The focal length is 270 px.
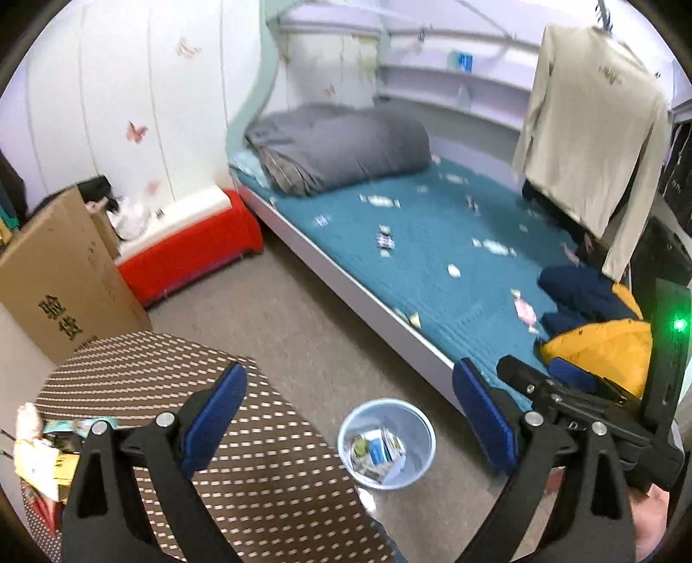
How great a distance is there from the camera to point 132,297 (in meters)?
0.973

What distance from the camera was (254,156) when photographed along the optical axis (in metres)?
1.252

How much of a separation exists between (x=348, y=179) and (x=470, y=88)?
3.153ft

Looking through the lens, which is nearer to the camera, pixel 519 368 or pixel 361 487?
pixel 519 368

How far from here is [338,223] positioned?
3.110 ft

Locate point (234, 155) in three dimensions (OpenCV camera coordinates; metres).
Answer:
(-0.665, -0.778, 1.307)

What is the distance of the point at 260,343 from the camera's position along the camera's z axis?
108.4cm

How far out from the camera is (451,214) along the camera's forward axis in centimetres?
101.8

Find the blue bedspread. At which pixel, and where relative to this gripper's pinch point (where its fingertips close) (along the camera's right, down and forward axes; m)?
(433, 260), offset (0.266, -0.125, 0.674)

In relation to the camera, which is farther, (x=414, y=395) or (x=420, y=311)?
(x=414, y=395)

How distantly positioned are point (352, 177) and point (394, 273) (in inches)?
23.48

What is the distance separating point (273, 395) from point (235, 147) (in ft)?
4.957

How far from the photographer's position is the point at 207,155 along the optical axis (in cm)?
122.6

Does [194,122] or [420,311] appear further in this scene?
[194,122]

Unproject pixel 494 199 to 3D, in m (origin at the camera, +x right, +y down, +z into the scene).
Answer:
(0.741, -0.452, 1.150)

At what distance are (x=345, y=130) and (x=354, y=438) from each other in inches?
49.10

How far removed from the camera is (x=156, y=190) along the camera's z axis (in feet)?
3.702

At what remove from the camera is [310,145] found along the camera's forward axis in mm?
1003

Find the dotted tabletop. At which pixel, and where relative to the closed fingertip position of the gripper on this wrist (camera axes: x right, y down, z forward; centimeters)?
[260,455], offset (-7.8, 11.2, 6.2)
